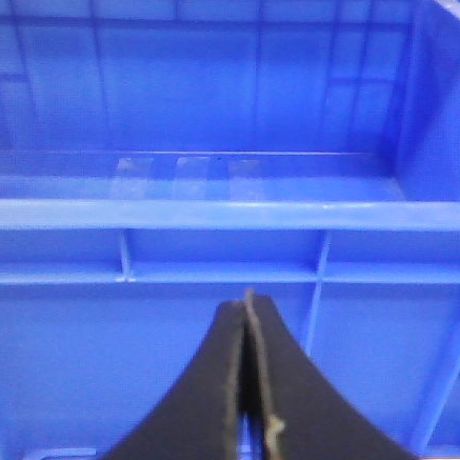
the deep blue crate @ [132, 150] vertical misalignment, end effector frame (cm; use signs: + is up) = -6
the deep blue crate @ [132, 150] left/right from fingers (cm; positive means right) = -10
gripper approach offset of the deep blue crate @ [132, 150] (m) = 0.37
